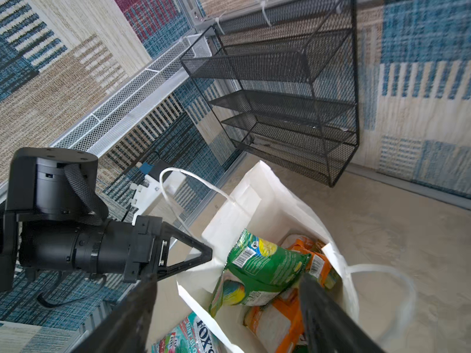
Query: pointing at the thin white loop handle @ [400, 322]: required horizontal and vertical move
Result: 11.3 inches to the right, 10.4 inches down
Query: Left or right: which way must the jaws travel to line up with the close green packet?
Result: right
Query: Need the left-right offset of the tall white paper carrier bag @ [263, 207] wrt the fingertips.
Result: 2.5 inches to the right
Query: Say the depth of the tall white paper carrier bag.
Result: 13.1 inches
Query: depth of the thin white loop handle @ [400, 322]
Result: 12.9 inches
